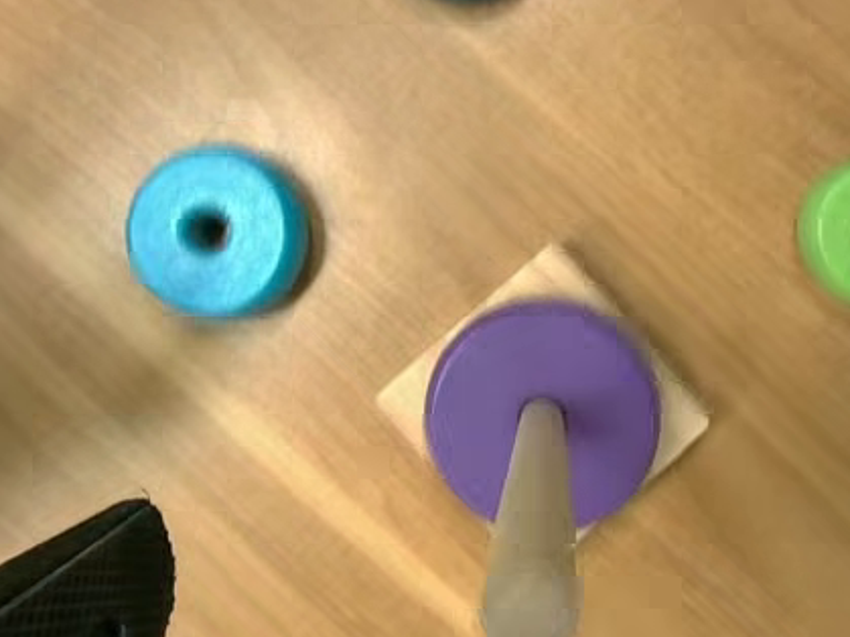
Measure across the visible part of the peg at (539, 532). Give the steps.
Actual size ~ 1.5 cm
Edges: (491, 532), (575, 532)
Size in pixels = 575 - 491 = 84 px
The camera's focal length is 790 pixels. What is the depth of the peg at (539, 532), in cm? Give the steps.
Depth = focal length * actual size / size in pixels = 790 * 1.5 / 84 = 14.1 cm
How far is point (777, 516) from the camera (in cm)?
29.1
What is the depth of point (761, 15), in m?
0.292
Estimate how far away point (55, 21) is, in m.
0.294
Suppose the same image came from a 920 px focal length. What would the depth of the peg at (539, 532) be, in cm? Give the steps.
Depth = focal length * actual size / size in pixels = 920 * 1.5 / 84 = 16.4 cm
